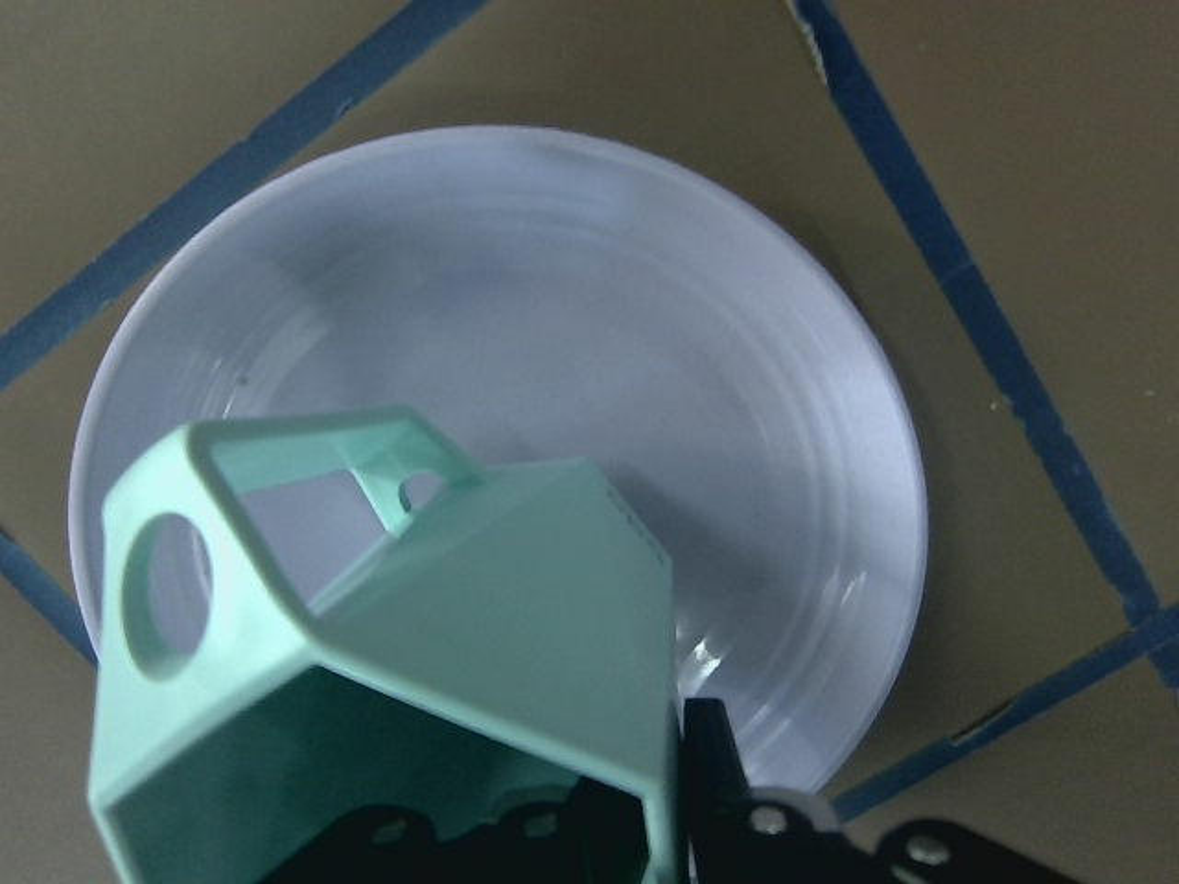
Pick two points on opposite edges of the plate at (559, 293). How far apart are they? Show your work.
Actual size: about 18.5 cm
Edge pixels: (114, 339), (923, 513)
Apparent size = sqrt((923 - 114)^2 + (513 - 339)^2) = 828 px
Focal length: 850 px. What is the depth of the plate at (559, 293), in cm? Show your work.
Distance = focal length * actual size / apparent size = 850 * 18.5 / 828 = 19.0 cm
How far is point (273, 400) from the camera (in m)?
0.207
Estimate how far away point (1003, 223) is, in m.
0.205
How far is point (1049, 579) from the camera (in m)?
0.234
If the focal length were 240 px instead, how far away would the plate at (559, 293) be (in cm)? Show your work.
Distance = focal length * actual size / apparent size = 240 * 18.5 / 828 = 5.4 cm
